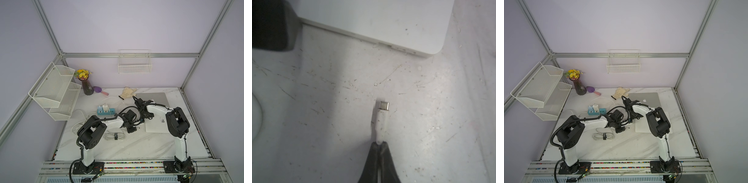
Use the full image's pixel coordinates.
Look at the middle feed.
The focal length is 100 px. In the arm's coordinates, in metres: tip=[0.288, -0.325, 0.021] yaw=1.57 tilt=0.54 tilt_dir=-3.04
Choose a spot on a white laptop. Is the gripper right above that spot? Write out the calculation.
White laptop: at (379, 20)
Where the gripper would land: (381, 145)
Offset right in the image ≈ -0.002 m
Offset up in the image ≈ 0.111 m
Image right, in the arm's axes = (cos(yaw), sin(yaw)) = (cos(1.57), sin(1.57)) = (0.001, 1.000)
Image up, in the arm's axes = (-sin(yaw), cos(yaw)) = (-1.000, 0.001)
Move = offset right × image right + offset up × image up = -0.002 × (0.001, 1.000) + 0.111 × (-1.000, 0.001) = (-0.111, -0.002) m
Target = tip + move = (0.288, -0.325) + (-0.111, -0.002) = (0.177, -0.327) m
Length of the move = √((-0.111)² + (-0.002)²) = 0.111 m
Lined up (within 0.02 m)? 0.111 ≥ 0.02, so no
